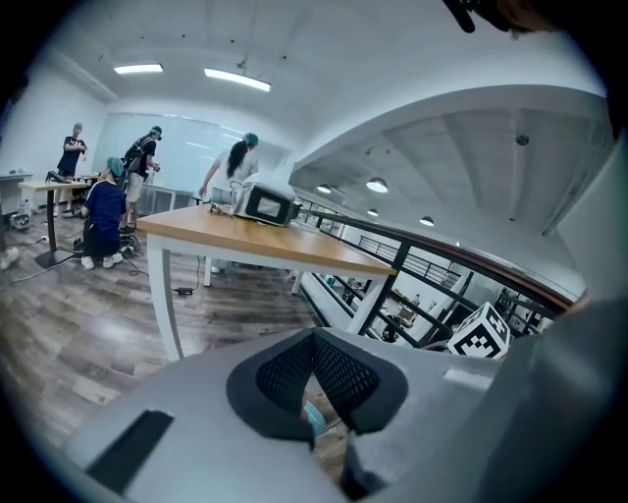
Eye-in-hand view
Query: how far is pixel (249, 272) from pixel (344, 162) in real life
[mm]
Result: 5108 mm
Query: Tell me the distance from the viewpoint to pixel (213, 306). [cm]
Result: 102.4 cm
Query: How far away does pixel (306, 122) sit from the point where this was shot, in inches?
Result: 116.4 in
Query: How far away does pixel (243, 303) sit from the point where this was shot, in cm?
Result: 121.3 cm
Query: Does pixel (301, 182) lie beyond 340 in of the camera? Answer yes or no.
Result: no
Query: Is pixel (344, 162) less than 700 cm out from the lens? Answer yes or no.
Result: yes
